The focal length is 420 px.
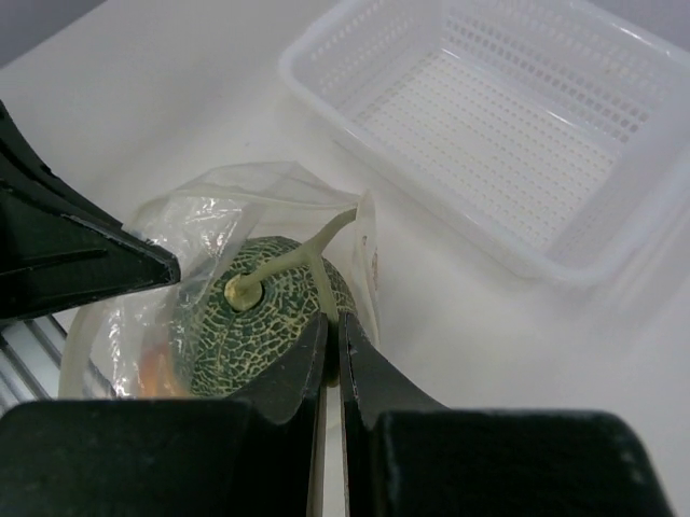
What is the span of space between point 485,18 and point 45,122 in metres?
0.545

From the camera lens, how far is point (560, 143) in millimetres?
463

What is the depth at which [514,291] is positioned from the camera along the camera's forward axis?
0.403 m

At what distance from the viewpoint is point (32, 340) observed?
0.413 metres

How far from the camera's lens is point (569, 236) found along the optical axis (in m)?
0.407

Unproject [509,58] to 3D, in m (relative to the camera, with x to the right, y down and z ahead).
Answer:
(0.190, -0.235, 0.484)

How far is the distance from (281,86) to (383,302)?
11.98 inches

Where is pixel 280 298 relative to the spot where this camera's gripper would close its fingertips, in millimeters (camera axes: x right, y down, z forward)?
(-31, 0, 80)

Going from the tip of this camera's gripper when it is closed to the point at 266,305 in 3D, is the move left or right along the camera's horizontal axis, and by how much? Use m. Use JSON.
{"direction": "left", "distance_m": 0.038}

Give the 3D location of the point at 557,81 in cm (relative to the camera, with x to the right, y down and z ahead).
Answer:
(23.6, -20.0, 46.3)

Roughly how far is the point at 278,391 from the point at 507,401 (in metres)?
0.338

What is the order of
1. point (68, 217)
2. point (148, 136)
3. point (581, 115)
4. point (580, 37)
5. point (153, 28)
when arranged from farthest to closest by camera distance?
point (153, 28) → point (148, 136) → point (581, 115) → point (580, 37) → point (68, 217)

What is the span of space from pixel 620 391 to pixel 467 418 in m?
0.413

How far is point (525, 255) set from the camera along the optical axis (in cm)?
31.0

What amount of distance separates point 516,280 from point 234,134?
0.354 m

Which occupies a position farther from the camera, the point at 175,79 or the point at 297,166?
the point at 175,79

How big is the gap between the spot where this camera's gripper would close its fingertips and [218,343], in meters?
0.104

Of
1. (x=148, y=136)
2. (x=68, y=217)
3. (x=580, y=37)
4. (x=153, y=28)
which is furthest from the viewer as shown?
(x=153, y=28)

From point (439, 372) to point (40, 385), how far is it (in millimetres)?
374

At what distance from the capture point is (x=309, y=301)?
228mm

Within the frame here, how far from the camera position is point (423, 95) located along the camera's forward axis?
0.501 metres

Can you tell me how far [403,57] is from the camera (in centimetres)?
50.7

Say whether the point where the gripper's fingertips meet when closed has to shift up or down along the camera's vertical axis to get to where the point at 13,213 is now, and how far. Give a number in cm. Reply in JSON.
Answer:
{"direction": "up", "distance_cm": 4.2}

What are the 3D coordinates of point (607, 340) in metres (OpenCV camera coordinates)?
(0.238, 0.072, 0.379)

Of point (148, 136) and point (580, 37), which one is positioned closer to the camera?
point (580, 37)

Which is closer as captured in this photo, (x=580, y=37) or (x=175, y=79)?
(x=580, y=37)

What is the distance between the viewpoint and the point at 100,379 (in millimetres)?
395
